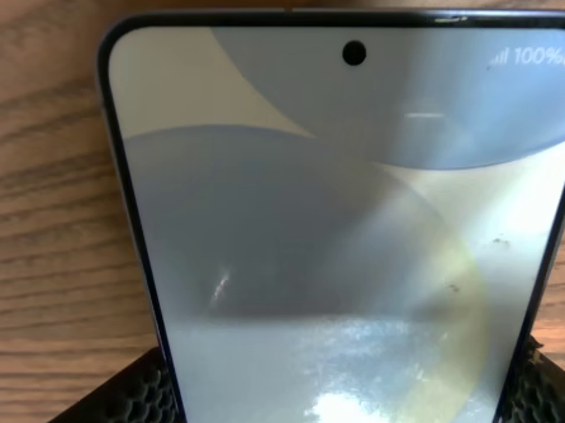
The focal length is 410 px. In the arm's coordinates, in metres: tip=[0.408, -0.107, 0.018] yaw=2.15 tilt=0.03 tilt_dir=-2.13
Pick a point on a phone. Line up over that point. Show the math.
Phone: at (350, 146)
Going straight down, the gripper lands at: (319, 370)
Gap right in the image ~ 0.005 m
Gap up in the image ~ 0.054 m
Image right, in the arm's axes = (cos(yaw), sin(yaw)) = (cos(2.15), sin(2.15)) = (-0.547, 0.837)
Image up, in the arm's axes = (-sin(yaw), cos(yaw)) = (-0.837, -0.547)
Move = gap right * image right + gap up * image up = 0.005 * (-0.547, 0.837) + 0.054 * (-0.837, -0.547) = (-0.048, -0.025) m
Goal = tip + move = (0.408, -0.107) + (-0.048, -0.025) = (0.360, -0.132) m
Distance to move = sqrt((-0.048)**2 + (-0.025)**2) = 0.054 m
Already lined up (within 0.02 m)? 0.054 >= 0.02, so no
